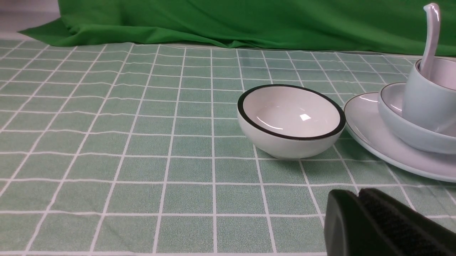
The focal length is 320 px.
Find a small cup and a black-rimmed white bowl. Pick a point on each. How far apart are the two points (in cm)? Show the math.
Small cup: at (429, 94), depth ≈ 34.4 cm
Black-rimmed white bowl: at (290, 118), depth ≈ 37.4 cm
Difference across the image ≈ 14.4 cm
Depth difference = 37.4 − 34.4 = 3.0 cm
Straight-line distance = √(difference across the image² + depth difference²) = √(14.4² + 3.0²) = 14.7 cm
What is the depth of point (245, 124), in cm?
31.7
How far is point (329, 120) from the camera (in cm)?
34.6
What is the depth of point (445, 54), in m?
0.665
